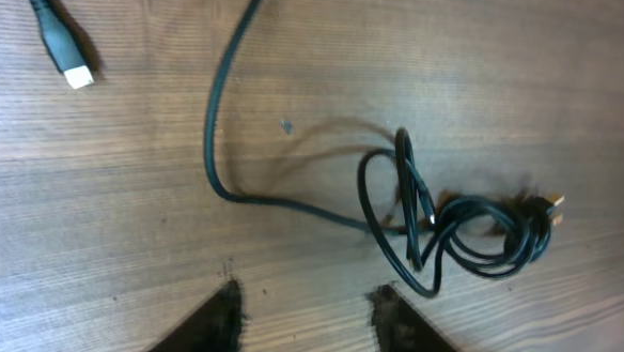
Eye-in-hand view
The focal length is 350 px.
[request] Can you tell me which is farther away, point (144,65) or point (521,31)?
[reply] point (521,31)
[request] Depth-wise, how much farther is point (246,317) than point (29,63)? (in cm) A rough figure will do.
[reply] 8
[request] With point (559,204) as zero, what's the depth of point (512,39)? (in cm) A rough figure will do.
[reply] -8
